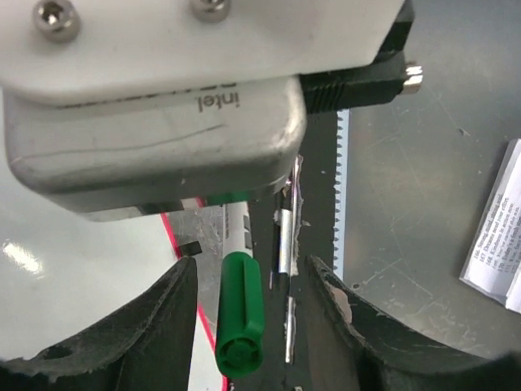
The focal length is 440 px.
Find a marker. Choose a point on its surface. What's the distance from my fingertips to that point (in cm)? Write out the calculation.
Where the fingertips would meet: pixel (248, 265), depth ≈ 14.9 cm
Marker: pixel (239, 306), depth ≈ 11.4 cm
Forward = object depth − fingertip depth = 11.4 − 14.9 = -3.5 cm
Right of the fingertips ≈ -0.2 cm
Down from the fingertips ≈ 0.6 cm
Straight-line distance = √(forward² + right² + down²) = √((-3.5)² + (-0.2)² + 0.6²) = 3.6 cm
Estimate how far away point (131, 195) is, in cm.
6.4
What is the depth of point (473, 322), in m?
0.560
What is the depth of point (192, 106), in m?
0.055
